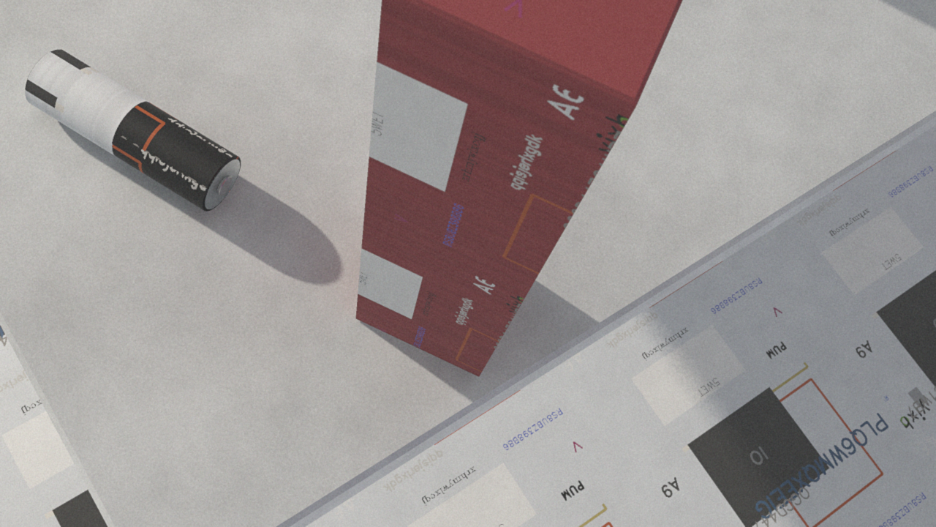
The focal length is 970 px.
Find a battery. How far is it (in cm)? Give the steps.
Pixel: (132, 129)
Opposite edges: (33, 68), (230, 189)
Apparent span = √((230 − 33)² + (189 − 68)²) = 231 px
Actual span ≈ 7.3 cm
Distance = focal length × actual span ÷ apparent span = 970 × 7.3 ÷ 231 = 30.7 cm
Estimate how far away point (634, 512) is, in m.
1.016
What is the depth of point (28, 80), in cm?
31.3
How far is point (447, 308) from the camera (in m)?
0.273
